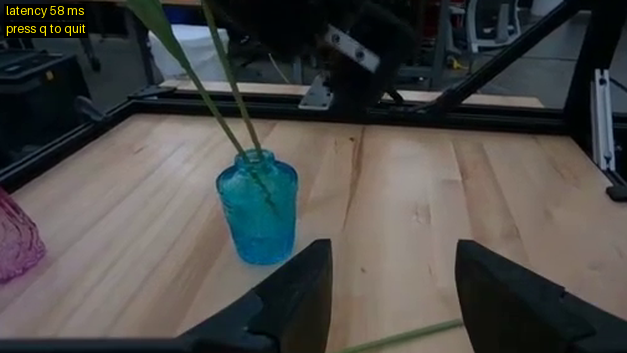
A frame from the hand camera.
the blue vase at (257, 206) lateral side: left
